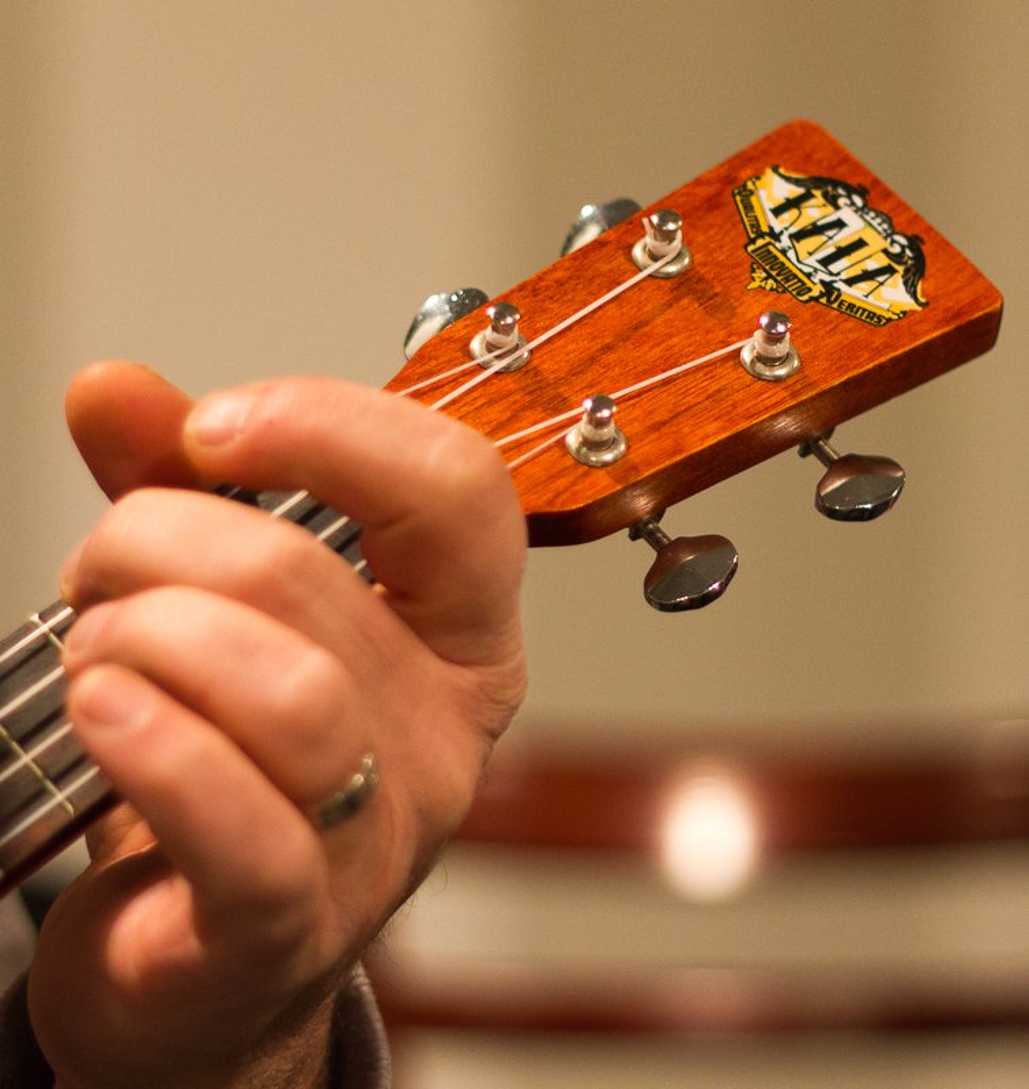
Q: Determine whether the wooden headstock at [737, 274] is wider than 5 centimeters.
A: Yes.
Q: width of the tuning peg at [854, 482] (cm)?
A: roughly 1.7 centimeters
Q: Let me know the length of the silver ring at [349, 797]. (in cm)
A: Around 1.7 centimeters, longest side.
